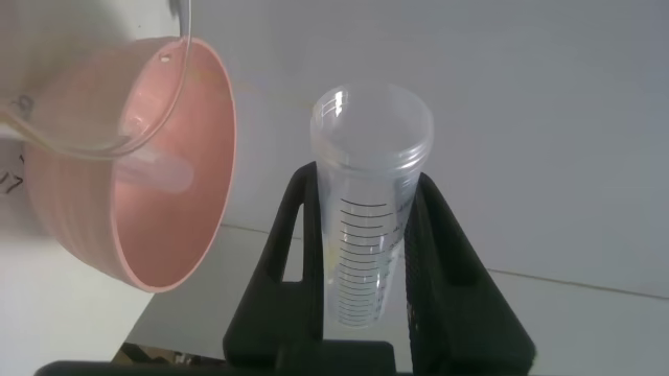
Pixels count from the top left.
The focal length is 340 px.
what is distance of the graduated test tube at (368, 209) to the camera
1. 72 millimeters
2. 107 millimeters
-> 2
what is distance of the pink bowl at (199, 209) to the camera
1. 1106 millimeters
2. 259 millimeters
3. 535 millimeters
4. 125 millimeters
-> 2
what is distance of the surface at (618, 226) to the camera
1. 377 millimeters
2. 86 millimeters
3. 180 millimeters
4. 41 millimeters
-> 1
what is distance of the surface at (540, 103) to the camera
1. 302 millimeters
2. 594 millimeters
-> 1
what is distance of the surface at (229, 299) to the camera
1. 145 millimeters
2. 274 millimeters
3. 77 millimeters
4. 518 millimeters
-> 4
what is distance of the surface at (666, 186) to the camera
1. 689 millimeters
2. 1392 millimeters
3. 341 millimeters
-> 3
